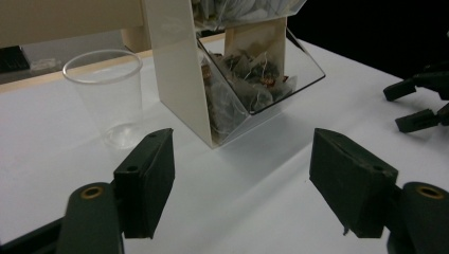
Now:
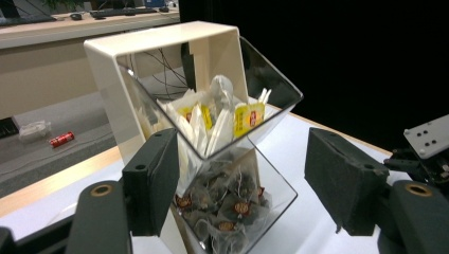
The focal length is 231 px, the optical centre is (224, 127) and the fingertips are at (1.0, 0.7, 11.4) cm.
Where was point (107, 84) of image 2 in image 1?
out of view
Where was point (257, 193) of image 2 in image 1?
[282, 79]
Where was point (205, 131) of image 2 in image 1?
out of view
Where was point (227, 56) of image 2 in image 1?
out of view
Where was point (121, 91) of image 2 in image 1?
out of view
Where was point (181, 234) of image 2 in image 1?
[207, 104]
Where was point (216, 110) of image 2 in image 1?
out of view
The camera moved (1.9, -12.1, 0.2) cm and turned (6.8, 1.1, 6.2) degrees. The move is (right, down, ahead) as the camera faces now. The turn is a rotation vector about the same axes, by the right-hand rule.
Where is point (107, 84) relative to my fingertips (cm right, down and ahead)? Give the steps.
Match in image 1: out of view, so can't triangulate
Estimated depth ≈ 20.0 cm
Right of the camera = (x − centre x) × depth ÷ focal length = (107 − 224) × 20.0 ÷ 231 = -10.1 cm
Down from the camera = (y − centre y) × depth ÷ focal length = (84 − 127) × 20.0 ÷ 231 = -3.7 cm
From the fingertips = (right, down, depth) − fingertips = (-10.1, -3.7, 20.0) − (1.0, 0.7, 11.4) = (-11.1, -4.4, 8.6) cm
Would closing now pinch that exact spot? no
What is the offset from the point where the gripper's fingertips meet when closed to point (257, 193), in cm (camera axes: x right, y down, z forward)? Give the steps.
Match in image 1: (282, 79)
Lens distortion: small
With the camera's turn undone = (282, 79) rotated by (-6.8, -1.1, -6.2) degrees = (272, 102)
Shift in y = 102 − 193 = -91 px
Pixels from centre = 102 − 127 = -25 px
Depth = (focal length × move down − pixels from centre × move ahead) ÷ shift = (231 × (-12.1) − (-25) × 0.2) ÷ (-91) = (-2795.1 − (-5)) ÷ (-91) = -2790.1 ÷ (-91) = 30.7 cm
Right of the camera = (x − centre x) × depth ÷ focal length = (257 − 224) × 30.7 ÷ 231 = 4.4 cm
Down from the camera = (y − centre y) × depth ÷ focal length = (193 − 127) × 30.7 ÷ 231 = 8.8 cm
From the fingertips = (right, down, depth) − fingertips = (4.4, 8.8, 30.7) − (1.0, 0.7, 11.4) = (3.4, 8.1, 19.3) cm
Would closing now pinch that exact spot? no
